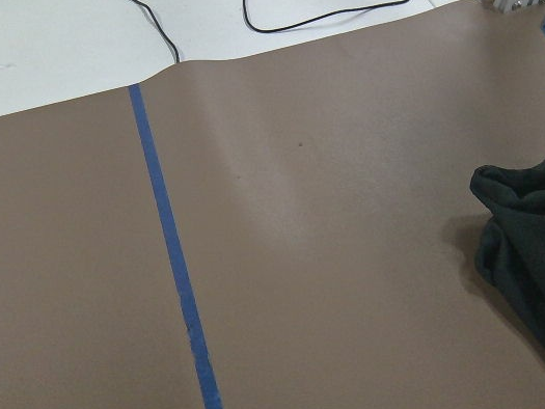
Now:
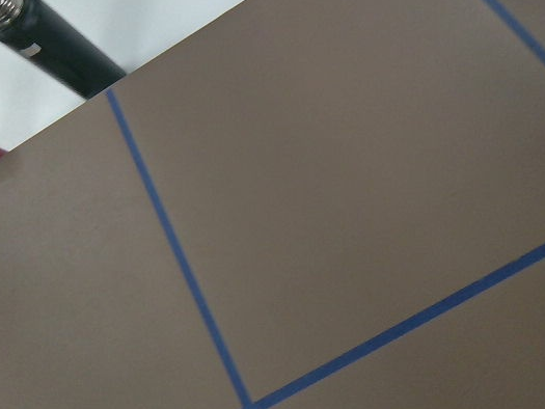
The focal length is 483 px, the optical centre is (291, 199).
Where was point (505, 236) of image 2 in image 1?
out of view
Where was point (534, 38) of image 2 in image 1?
[195, 317]
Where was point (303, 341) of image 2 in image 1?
out of view
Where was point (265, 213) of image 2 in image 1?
out of view
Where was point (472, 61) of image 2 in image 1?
[108, 328]
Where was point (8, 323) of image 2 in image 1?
out of view
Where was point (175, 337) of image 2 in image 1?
out of view
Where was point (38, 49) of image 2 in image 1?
out of view
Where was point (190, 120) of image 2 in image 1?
out of view
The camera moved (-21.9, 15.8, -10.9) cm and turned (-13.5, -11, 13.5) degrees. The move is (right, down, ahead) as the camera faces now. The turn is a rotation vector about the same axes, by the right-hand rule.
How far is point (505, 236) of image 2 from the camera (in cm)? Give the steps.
Match in image 1: out of view, so can't triangulate
Depth by eye ≈ 41.3 cm
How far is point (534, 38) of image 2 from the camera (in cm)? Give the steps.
Match in image 1: (195, 317)
Lens distortion: small
Without the rotation = (195, 317) rotated by (13.5, 11, -13.5) degrees = (306, 208)
Parallax in x = 306 - 534 = -228 px
Pixels from centre = 306 - 291 = 15 px
Depth = (focal length * move right - pixels from centre * move ahead) / parallax = (483 * (-21.9) - 15 * (-10.9)) / (-228) = (-10577.7 - (-163.5)) / (-228) = -10414.2 / (-228) = 45.7 cm
